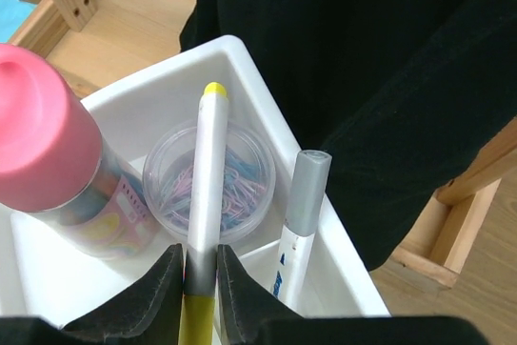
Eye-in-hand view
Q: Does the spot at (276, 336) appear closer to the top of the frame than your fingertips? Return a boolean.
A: false
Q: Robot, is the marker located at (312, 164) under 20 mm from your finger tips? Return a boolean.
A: false
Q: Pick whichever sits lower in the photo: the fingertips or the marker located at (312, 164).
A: the fingertips
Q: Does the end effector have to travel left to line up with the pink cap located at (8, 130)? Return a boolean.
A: true
